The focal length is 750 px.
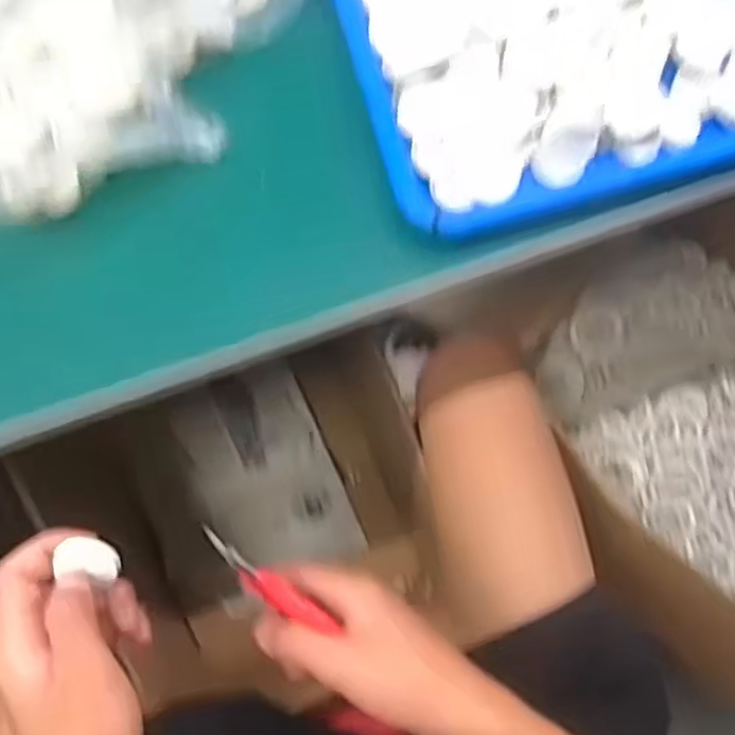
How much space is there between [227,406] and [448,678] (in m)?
0.774

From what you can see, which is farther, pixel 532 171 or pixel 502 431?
pixel 502 431

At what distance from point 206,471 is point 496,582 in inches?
23.40

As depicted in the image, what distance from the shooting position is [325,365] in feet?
3.372

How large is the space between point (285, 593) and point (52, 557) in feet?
0.391

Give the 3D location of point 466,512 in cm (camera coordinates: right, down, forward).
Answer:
(7.9, 11.7, 57.4)

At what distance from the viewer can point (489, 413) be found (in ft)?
1.876

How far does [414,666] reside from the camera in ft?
1.237

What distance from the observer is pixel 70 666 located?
32.4 cm

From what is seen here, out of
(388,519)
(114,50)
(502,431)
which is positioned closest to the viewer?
(114,50)

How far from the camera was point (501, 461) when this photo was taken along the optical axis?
0.567 metres

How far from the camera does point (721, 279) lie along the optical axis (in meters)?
0.927

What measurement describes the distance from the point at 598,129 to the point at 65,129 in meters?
0.290

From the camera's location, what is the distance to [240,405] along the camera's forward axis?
1099mm

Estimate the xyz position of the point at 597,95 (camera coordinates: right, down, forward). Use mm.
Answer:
(129, -147, 432)

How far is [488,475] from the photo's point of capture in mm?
570

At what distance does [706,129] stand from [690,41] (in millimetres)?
50

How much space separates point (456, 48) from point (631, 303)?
0.537 metres

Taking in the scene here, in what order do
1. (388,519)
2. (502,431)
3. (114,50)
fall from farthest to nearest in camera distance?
1. (388,519)
2. (502,431)
3. (114,50)

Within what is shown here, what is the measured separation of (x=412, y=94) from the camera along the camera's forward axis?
43.8 cm

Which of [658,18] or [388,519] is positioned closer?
[658,18]

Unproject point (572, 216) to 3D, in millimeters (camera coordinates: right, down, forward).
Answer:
(119, -83, 439)
